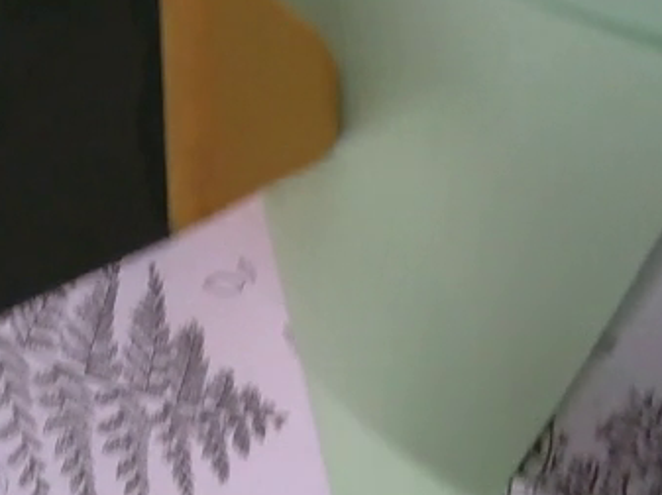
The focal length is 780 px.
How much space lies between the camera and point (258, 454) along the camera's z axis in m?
0.137

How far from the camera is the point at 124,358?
0.510 ft

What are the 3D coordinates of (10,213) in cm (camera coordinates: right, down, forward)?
(-3.4, -0.4, 7.9)

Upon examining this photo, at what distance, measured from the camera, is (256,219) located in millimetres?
132

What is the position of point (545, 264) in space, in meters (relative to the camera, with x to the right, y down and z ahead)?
(0.027, 0.002, 0.105)

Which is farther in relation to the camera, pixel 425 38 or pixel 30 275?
pixel 425 38

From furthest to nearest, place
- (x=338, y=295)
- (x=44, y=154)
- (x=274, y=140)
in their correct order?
(x=338, y=295), (x=274, y=140), (x=44, y=154)

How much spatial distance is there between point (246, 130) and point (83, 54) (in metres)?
0.022

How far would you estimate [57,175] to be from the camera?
0.265 feet

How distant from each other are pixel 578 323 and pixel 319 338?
41 mm

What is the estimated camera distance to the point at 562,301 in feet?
0.342

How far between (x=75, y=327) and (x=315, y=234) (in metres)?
0.068

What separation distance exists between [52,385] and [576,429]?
0.118 m

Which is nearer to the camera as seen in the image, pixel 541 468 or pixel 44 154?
pixel 44 154

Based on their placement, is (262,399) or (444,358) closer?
(444,358)

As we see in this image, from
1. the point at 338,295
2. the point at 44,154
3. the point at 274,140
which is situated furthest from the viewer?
the point at 338,295

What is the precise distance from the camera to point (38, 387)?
0.175m

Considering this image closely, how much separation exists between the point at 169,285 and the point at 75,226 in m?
0.064

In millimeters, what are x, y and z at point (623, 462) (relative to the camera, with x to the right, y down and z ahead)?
(37, 27, 102)

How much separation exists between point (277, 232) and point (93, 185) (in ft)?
0.164

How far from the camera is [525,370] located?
0.108 meters

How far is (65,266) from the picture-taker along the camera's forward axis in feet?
0.269

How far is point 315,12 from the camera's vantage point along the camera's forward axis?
4.77 inches
